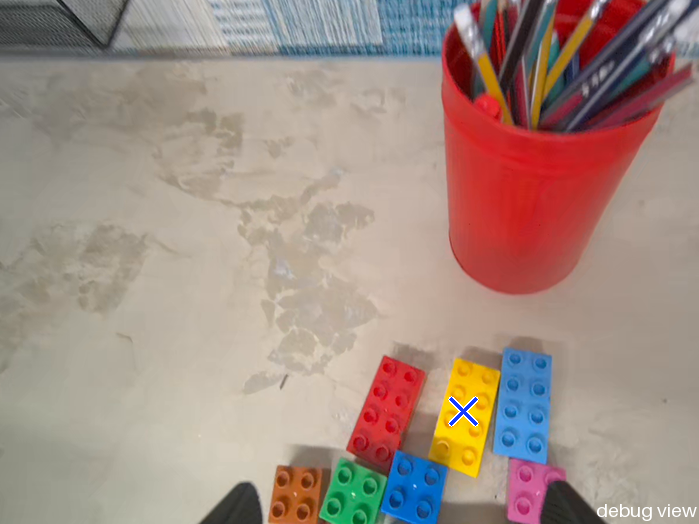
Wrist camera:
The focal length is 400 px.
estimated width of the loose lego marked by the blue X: 3.3 centimeters
